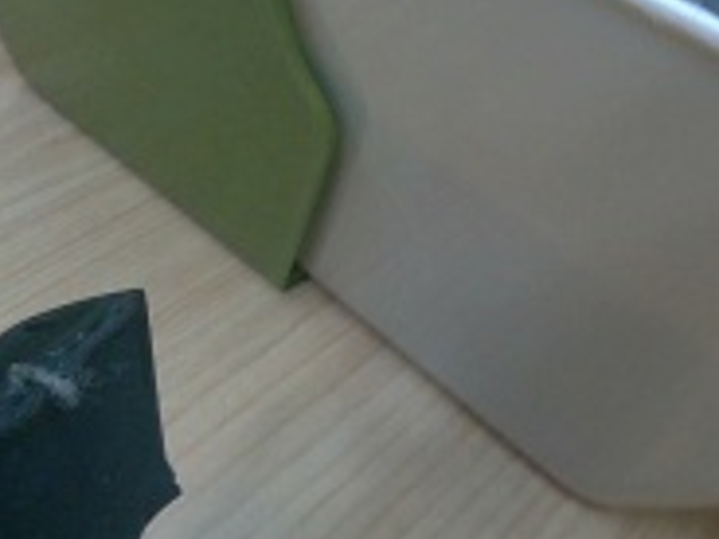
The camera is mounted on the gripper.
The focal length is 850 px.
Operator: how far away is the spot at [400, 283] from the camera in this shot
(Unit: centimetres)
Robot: ~16.7 cm
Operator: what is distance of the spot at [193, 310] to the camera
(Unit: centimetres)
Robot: ~20.9 cm
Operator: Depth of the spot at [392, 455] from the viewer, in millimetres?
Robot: ~178 mm
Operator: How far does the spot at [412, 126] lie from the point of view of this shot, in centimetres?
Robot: ~13.3 cm
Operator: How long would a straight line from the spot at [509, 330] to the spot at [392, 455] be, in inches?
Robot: ~1.9 in
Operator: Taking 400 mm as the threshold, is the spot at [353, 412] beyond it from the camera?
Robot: no
